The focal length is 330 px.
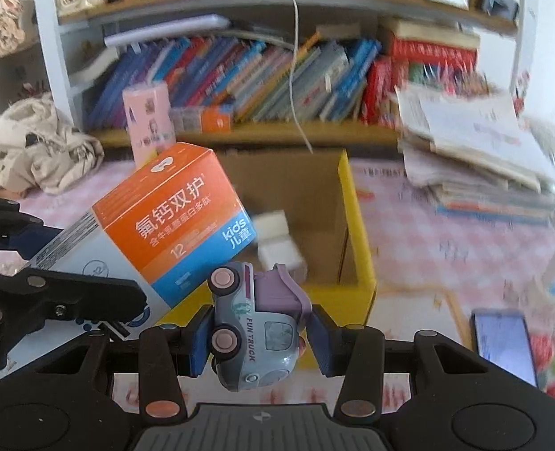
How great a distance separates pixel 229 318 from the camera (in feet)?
0.424

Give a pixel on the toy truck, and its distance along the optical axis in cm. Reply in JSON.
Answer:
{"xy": [255, 322], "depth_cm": 13.0}

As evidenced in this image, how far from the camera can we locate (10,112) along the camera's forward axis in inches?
20.45

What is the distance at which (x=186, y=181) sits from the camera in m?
0.136

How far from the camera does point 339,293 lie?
0.224 meters

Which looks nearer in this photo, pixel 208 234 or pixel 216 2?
pixel 208 234

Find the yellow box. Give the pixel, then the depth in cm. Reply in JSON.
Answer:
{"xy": [353, 222], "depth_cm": 29.3}

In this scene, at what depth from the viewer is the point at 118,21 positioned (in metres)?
0.700

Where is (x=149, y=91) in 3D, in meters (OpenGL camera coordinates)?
(-0.214, 0.228, -0.501)

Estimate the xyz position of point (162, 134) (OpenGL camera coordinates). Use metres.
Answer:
(-0.203, 0.163, -0.554)

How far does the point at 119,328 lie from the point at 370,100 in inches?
26.36

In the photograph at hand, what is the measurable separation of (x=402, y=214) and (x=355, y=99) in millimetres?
302

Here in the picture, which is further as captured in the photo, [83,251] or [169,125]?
[169,125]

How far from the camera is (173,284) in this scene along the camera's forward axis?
0.468ft

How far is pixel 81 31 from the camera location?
23.14 inches

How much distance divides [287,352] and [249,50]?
0.618 m

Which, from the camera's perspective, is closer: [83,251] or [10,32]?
[83,251]

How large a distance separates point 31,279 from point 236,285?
0.271 ft

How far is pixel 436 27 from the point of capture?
546 millimetres
